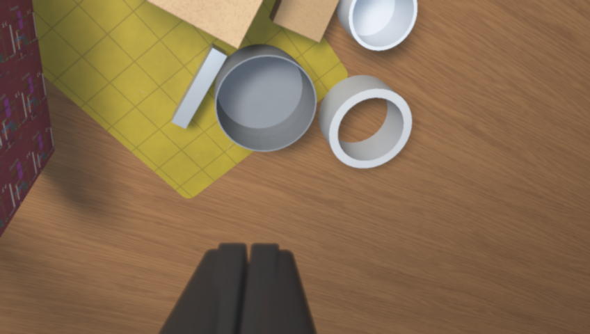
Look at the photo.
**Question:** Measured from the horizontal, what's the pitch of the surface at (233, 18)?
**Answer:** 0°.

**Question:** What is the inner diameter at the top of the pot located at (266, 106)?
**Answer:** 9.9 cm.

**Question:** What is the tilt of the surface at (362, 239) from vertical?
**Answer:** 90°.

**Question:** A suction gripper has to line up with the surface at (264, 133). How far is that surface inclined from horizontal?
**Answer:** 86°.

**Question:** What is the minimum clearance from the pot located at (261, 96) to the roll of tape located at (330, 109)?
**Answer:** 2.3 cm.

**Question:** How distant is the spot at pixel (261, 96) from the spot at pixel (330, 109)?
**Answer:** 7.7 cm.

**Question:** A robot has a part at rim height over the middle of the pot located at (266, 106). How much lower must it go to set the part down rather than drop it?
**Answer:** 5.2 cm.

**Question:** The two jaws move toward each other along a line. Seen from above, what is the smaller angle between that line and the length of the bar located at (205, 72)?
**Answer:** 56°.

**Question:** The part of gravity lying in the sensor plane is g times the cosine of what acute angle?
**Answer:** 59°.

